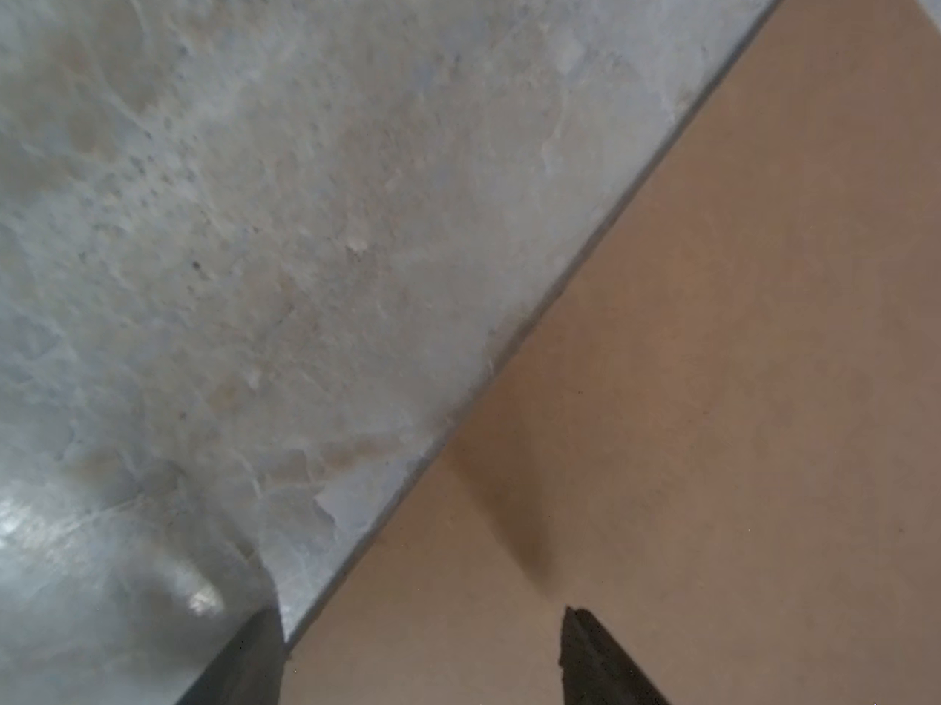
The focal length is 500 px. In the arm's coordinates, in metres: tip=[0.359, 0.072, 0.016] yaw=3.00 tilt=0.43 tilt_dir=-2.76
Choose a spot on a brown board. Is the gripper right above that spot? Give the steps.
Brown board: at (806, 445)
Spot straight below the gripper: (408, 613)
Gap right in the image ≈ 0.101 m
Gap up in the image ≈ 0.020 m
Image right, in the arm's axes = (cos(yaw), sin(yaw)) = (cos(3.00), sin(3.00)) = (-0.990, 0.141)
Image up, in the arm's axes = (-sin(yaw), cos(yaw)) = (-0.141, -0.990)
Move = gap right × image right + gap up × image up = 0.101 × (-0.990, 0.141) + 0.020 × (-0.141, -0.990) = (-0.103, -0.006) m
Goal = tip + move = (0.359, 0.072) + (-0.103, -0.006) = (0.256, 0.066) m
Length of the move = √((-0.103)² + (-0.006)²) = 0.103 m
Lined up (within 0.02 m)? 0.103 ≥ 0.02, so no
